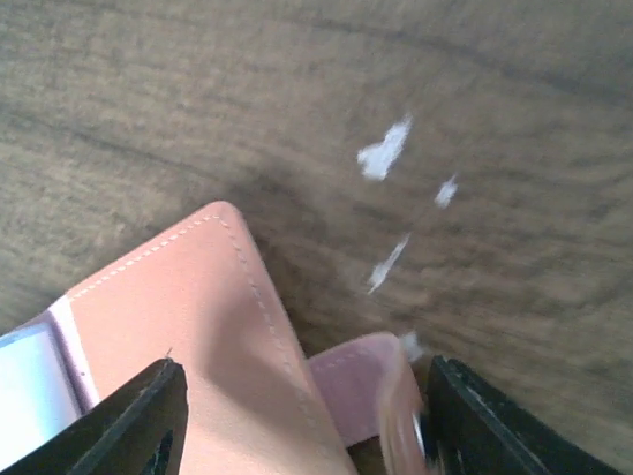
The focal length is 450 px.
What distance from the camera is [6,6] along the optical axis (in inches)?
5.67

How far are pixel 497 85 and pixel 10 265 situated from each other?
0.15m

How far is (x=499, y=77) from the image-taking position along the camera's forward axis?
0.10 metres

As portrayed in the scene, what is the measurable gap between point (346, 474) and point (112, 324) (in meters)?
0.07

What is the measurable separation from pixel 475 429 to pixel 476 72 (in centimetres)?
7.3

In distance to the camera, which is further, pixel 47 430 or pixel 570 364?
pixel 47 430

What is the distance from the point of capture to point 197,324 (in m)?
0.10

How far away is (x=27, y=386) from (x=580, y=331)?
0.441 feet

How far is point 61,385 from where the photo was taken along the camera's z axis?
11.8cm

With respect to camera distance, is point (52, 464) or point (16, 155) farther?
point (16, 155)

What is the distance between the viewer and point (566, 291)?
9.4cm

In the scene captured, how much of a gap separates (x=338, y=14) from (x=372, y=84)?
0.067ft

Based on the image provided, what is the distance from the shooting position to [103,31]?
13.1cm

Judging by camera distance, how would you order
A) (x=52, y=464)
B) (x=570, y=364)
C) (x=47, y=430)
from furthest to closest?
(x=47, y=430), (x=570, y=364), (x=52, y=464)

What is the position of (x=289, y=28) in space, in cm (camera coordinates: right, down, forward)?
(-0.7, -5.3, 11.3)

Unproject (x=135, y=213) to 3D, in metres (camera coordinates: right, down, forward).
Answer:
(-0.052, -0.007, 0.127)

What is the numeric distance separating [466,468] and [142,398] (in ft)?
0.19

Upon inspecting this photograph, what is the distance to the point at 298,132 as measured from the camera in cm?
11.2

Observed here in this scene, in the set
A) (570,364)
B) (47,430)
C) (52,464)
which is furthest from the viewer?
(47,430)

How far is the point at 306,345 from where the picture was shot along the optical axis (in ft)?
0.37

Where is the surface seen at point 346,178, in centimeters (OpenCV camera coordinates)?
(0.7, -1.4, 10.8)

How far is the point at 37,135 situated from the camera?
139mm

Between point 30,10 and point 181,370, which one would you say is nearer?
point 181,370
